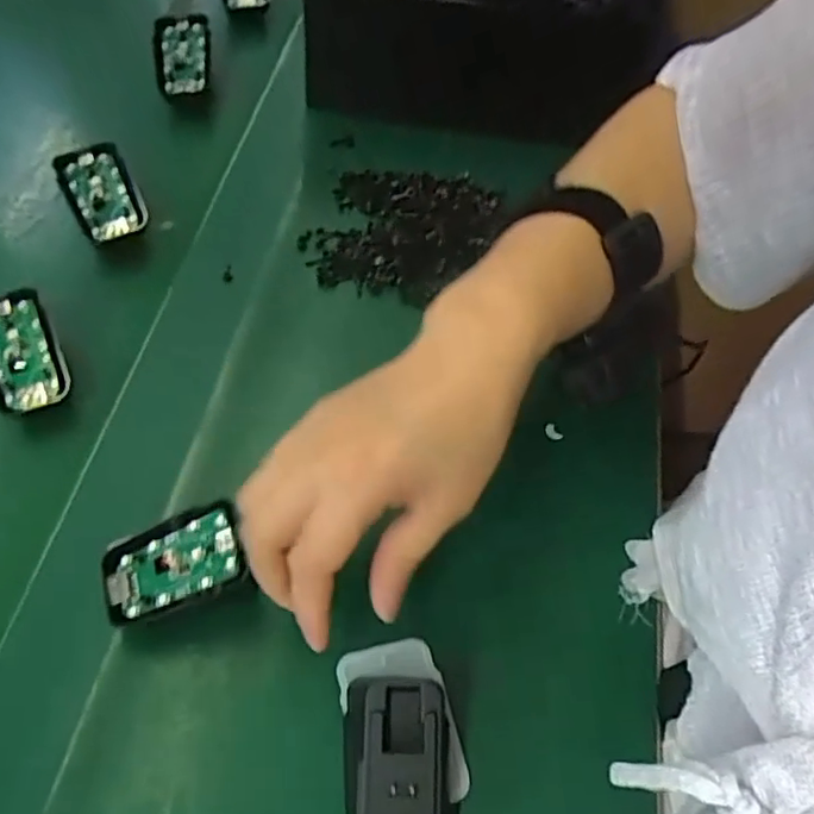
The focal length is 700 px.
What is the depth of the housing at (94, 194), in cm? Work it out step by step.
Edge pixels: (79, 150), (125, 238)
True span ≈ 6.5 cm
Span in the image = √((125 − 79)² + (238 − 150)²) = 99 px
Distance = focal length × true span ÷ span in the image = 700 × 6.5 ÷ 99 = 46.0 cm
